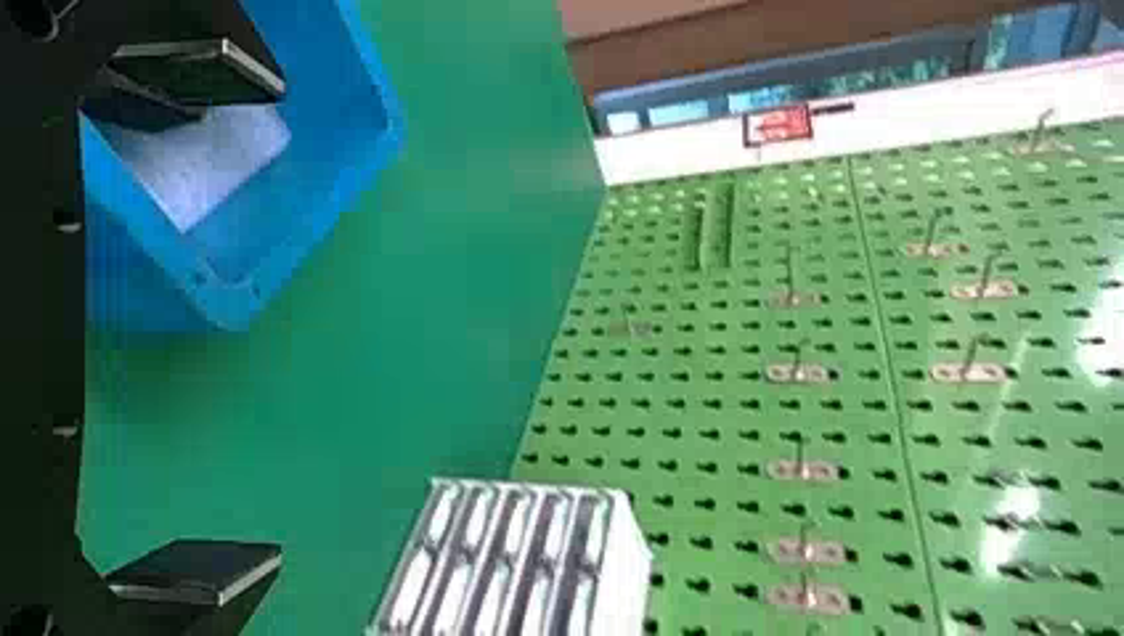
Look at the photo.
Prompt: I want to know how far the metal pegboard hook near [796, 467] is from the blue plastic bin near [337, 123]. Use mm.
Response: It's about 612 mm.

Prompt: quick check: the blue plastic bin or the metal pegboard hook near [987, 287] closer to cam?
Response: I'd say the blue plastic bin.

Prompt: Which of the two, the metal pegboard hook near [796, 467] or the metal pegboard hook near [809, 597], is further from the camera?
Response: The metal pegboard hook near [796, 467], by depth.

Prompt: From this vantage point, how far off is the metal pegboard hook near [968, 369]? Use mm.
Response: About 708 mm from the camera.

